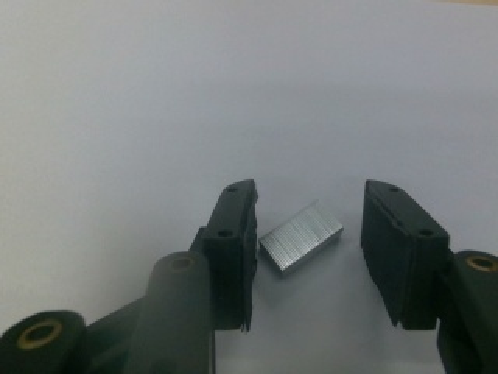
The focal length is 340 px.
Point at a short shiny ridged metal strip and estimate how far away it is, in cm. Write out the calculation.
Position in the image: (294, 240)
Opposite edges: (271, 258), (331, 213)
Span in the image = √((331 − 271)² + (258 − 213)²) = 75 px
Real span ≈ 2.4 cm
Distance from the camera = focal length × real span ÷ span in the image = 340 × 2.4 ÷ 75 = 10.9 cm
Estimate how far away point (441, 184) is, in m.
0.12
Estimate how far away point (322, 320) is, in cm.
9.8
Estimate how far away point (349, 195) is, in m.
0.12
